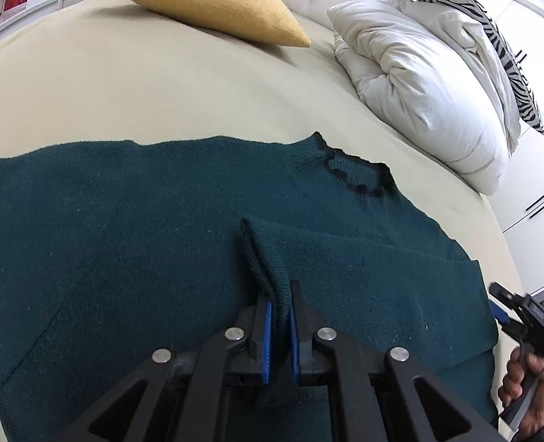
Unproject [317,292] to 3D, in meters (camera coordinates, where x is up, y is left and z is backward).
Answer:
(-0.040, -0.025, -0.127)

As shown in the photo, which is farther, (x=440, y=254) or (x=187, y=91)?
(x=440, y=254)

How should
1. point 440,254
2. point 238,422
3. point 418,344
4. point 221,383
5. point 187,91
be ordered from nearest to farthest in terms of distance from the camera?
point 221,383 → point 238,422 → point 418,344 → point 187,91 → point 440,254

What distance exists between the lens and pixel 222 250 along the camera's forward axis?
11.7cm

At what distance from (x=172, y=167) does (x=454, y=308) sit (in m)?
0.287

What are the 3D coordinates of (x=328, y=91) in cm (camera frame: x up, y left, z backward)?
(20.9, -9.1, -33.7)

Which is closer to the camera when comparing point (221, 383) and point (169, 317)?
point (221, 383)

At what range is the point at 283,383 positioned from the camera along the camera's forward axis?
92 millimetres

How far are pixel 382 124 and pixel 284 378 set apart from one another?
0.416 meters

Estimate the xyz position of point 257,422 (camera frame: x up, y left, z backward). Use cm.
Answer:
(-9.1, 0.7, -7.9)

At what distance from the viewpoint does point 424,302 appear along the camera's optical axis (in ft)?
0.552

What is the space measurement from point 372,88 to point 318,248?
41.6 centimetres

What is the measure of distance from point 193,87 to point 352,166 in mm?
165

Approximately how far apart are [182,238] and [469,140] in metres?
0.529

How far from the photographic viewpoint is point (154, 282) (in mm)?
94

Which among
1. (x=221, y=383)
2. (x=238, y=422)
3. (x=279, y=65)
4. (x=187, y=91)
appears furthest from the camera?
(x=279, y=65)

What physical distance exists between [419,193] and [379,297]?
19.7 cm

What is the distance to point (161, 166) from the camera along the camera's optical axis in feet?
0.405

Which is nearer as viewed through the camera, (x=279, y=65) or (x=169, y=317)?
(x=169, y=317)

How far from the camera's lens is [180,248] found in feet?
0.352

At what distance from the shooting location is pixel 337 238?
0.156 m

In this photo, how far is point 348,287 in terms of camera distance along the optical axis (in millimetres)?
139

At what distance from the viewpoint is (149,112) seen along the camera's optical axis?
145 millimetres
